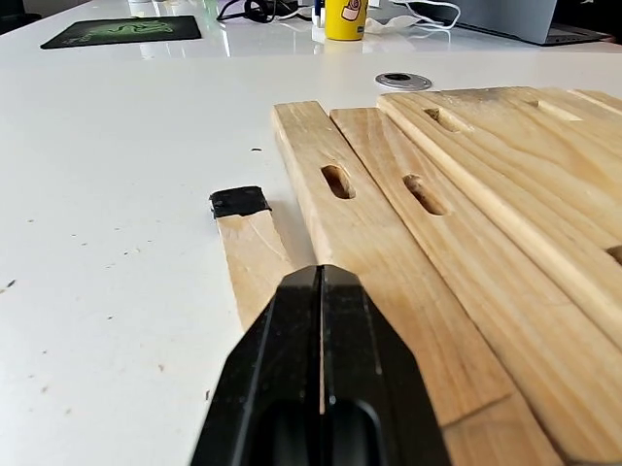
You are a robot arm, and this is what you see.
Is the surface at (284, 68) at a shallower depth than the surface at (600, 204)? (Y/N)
N

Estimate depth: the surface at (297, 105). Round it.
8 inches

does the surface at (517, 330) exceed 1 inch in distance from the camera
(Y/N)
Y

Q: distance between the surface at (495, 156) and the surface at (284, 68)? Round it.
12 inches

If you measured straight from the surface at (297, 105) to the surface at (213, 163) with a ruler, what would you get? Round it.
3 inches

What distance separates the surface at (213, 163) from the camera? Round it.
7 inches

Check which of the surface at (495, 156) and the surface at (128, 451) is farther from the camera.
the surface at (495, 156)

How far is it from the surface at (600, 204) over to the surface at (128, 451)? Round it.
7 inches

